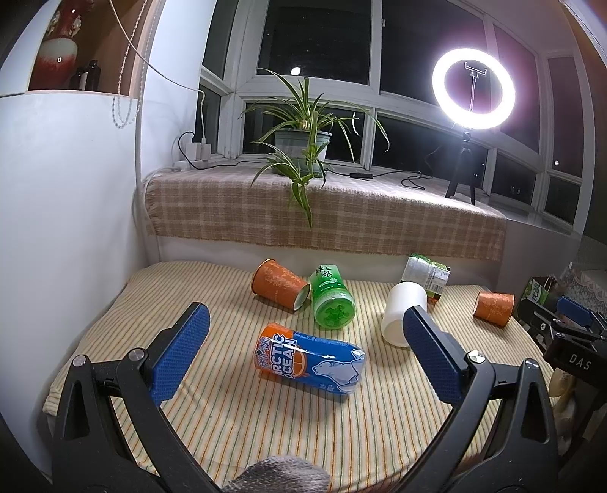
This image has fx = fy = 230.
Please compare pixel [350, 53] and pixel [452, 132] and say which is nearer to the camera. pixel [350, 53]
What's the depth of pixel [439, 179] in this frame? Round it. around 119cm
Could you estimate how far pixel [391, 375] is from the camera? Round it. around 27cm
